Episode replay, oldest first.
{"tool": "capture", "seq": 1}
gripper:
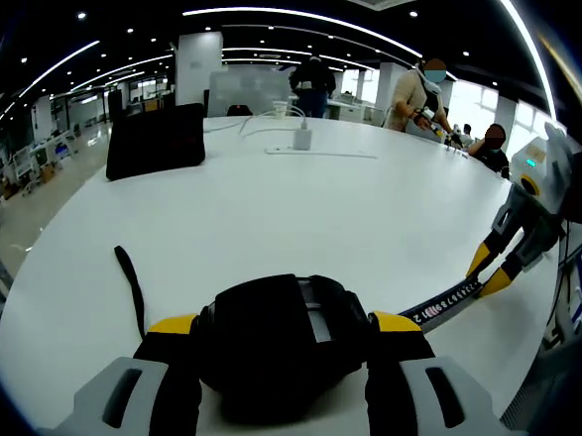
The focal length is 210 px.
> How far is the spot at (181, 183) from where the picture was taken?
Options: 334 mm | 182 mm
334 mm
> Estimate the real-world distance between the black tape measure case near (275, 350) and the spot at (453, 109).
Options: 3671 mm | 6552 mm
6552 mm
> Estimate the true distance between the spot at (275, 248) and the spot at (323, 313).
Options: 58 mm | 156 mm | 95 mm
156 mm
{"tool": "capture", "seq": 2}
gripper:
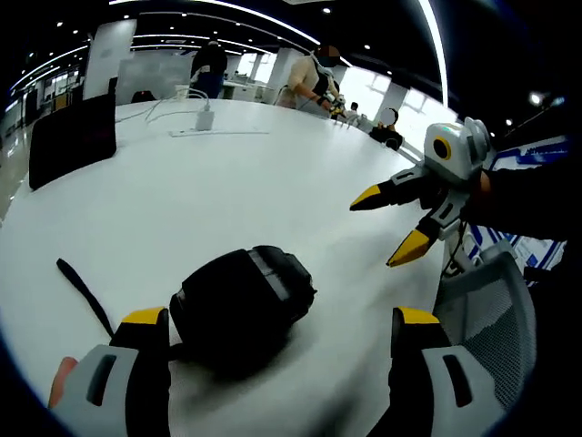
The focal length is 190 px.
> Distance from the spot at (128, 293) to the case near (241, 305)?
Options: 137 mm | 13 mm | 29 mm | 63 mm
137 mm
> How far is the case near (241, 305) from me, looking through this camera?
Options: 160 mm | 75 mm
75 mm
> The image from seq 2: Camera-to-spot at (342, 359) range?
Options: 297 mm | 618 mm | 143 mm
143 mm
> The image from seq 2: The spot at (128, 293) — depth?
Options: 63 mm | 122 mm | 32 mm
122 mm
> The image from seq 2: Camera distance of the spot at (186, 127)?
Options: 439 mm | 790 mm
439 mm
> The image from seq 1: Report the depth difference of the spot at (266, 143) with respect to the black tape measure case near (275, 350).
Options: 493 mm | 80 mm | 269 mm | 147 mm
493 mm
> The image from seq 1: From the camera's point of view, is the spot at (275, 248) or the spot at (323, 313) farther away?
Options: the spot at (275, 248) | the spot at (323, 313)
the spot at (275, 248)
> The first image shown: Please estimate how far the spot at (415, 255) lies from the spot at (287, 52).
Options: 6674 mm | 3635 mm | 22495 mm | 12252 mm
6674 mm
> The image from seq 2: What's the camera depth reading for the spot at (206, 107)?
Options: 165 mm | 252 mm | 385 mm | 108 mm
385 mm
